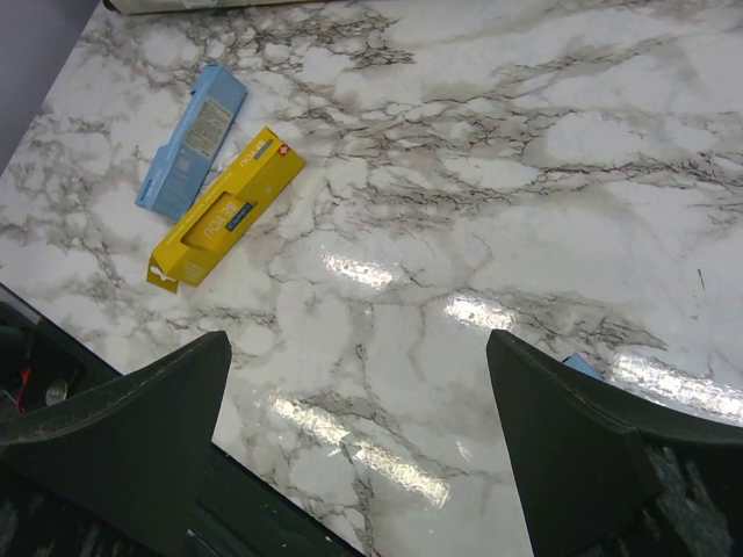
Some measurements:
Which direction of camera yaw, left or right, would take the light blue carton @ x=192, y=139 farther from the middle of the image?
Right.
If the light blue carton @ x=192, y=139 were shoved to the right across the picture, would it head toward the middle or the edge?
The middle.
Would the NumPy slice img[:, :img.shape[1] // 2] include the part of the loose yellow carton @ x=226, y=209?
Yes.
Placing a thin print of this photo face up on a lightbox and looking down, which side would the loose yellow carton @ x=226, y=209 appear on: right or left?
Left.
